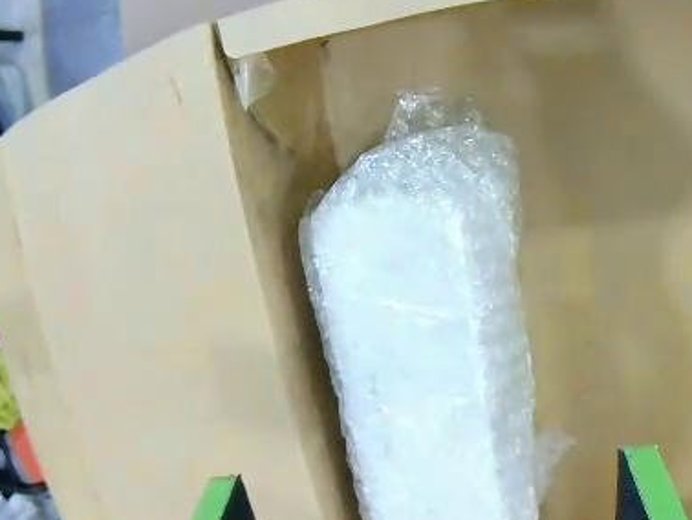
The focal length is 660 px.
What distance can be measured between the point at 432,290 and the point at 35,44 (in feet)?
4.71

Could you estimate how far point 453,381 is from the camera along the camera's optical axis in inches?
7.89

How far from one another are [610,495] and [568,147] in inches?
6.04

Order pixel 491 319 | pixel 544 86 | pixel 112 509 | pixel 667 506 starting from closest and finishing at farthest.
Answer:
pixel 667 506
pixel 491 319
pixel 544 86
pixel 112 509

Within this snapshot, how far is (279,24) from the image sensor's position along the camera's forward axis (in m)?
0.18

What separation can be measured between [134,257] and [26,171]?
0.316ft

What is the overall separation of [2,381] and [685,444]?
1.33 metres

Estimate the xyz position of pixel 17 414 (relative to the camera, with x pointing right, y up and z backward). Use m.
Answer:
(-0.716, -0.320, -1.295)

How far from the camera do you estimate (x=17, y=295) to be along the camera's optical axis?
0.31 meters

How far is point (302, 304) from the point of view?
214 mm

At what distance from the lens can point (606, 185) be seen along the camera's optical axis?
242mm

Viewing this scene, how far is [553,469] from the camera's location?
27.3 cm

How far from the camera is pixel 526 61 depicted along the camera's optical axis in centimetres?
24.0

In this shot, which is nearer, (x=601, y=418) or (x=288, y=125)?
(x=288, y=125)

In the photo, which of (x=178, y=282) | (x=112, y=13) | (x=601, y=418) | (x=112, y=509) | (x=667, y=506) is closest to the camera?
(x=667, y=506)

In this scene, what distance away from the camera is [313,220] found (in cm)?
19.8

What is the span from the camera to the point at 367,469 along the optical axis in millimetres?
213

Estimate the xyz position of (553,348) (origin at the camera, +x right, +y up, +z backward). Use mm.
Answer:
(85, -36, -262)

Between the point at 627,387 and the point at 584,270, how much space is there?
5.4 centimetres

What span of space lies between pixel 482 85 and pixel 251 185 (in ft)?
0.34

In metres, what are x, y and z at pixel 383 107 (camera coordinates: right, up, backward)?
(0.014, 0.061, -0.260)

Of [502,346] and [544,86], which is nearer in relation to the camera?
[502,346]

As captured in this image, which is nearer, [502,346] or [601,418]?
[502,346]
